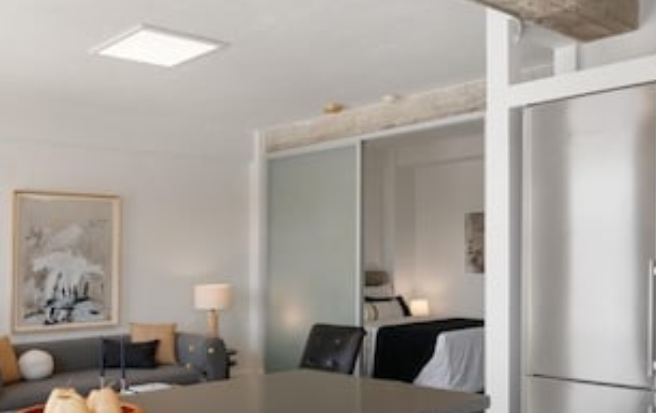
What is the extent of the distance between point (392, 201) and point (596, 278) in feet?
19.2

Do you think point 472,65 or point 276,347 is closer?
point 472,65

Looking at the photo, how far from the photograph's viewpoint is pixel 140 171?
662cm

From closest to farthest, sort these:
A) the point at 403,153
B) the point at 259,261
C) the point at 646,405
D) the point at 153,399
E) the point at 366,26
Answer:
the point at 153,399 → the point at 646,405 → the point at 366,26 → the point at 259,261 → the point at 403,153

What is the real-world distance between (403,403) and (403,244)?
22.7 feet

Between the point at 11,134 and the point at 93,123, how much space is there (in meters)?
0.76

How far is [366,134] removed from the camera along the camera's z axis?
655 centimetres

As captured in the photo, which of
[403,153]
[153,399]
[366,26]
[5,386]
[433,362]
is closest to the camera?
[153,399]

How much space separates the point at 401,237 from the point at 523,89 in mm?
5587

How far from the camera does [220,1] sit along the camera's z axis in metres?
3.67

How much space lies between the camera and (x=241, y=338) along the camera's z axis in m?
7.37

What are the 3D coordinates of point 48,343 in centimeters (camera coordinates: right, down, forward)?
(-239, 116, 569)

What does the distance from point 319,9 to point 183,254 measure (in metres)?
3.67

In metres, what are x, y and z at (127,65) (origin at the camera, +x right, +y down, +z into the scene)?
(-1.40, -0.97, 4.82)

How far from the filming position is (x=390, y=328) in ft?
21.3

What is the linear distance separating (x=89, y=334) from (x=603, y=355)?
4508mm

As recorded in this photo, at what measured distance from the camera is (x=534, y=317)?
11.0ft

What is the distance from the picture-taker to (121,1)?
3.60 metres

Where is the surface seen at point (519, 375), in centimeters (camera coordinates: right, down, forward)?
(89, 81, 342)

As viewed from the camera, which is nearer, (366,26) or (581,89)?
(581,89)

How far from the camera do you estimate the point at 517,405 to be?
3395 mm

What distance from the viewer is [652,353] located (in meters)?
2.96

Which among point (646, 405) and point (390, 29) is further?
point (390, 29)
